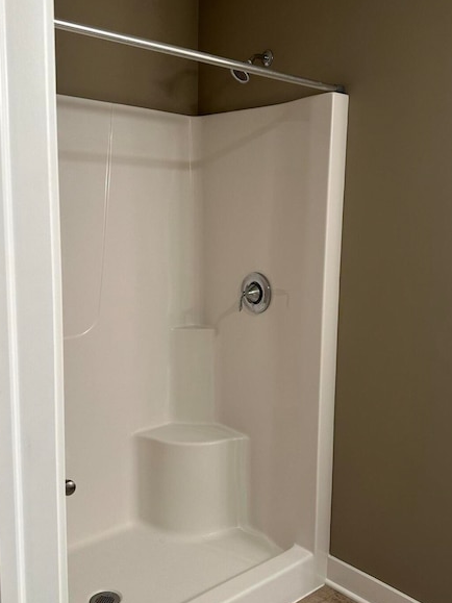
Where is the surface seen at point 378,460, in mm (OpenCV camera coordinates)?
(533, 557, 2176)

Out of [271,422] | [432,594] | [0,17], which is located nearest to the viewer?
[0,17]

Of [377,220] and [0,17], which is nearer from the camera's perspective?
[0,17]

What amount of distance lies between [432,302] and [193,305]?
3.87 ft

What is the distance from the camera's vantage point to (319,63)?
90.0 inches

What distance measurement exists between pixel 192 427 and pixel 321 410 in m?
0.70

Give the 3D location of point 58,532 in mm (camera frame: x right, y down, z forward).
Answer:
(-235, 327, 910)

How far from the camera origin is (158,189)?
8.83ft

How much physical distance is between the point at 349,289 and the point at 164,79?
1240mm

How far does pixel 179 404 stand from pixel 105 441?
0.36 m

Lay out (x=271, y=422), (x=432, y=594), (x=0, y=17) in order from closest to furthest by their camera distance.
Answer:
(x=0, y=17) → (x=432, y=594) → (x=271, y=422)

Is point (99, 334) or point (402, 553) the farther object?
point (99, 334)

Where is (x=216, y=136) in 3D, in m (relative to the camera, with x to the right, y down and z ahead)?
(-0.04, -0.69, 2.67)

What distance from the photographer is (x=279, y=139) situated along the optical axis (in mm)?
2371

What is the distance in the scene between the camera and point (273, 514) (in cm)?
250

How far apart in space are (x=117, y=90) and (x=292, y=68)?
28.2 inches

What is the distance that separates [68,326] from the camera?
2.50 m

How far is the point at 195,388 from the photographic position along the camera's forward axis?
2.78 m

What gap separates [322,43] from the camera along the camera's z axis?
2265mm

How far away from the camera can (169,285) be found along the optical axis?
2.76 metres

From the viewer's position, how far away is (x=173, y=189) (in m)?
2.74

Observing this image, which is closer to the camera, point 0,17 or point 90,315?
point 0,17

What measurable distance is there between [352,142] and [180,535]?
1.68 meters
